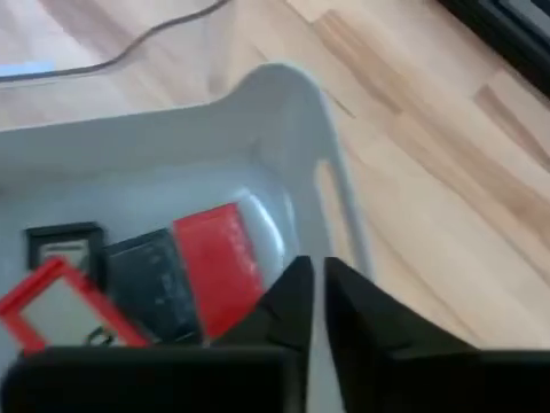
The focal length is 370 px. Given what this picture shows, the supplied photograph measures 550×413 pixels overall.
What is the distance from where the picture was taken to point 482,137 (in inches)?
10.27

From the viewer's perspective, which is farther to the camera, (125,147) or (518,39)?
(518,39)

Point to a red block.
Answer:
(217,270)

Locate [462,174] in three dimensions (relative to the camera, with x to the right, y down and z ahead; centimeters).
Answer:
(12.8, -2.2, 25.0)

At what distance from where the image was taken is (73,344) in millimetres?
176

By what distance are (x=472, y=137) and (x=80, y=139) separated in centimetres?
25.0

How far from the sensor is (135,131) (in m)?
0.19

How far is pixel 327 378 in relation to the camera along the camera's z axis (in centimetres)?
19.9

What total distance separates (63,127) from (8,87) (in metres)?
0.09

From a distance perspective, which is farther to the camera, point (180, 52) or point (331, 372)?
point (180, 52)

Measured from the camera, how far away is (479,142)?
259mm

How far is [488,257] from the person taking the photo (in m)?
0.23

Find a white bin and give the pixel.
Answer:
(295, 126)

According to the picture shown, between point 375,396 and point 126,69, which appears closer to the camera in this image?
point 375,396

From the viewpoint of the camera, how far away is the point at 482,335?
221 millimetres

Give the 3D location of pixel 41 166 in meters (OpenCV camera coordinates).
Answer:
(-0.124, -0.021, 0.198)

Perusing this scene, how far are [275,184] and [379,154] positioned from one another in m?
0.07

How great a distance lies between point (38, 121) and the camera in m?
0.23

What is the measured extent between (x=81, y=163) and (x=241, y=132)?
0.291ft
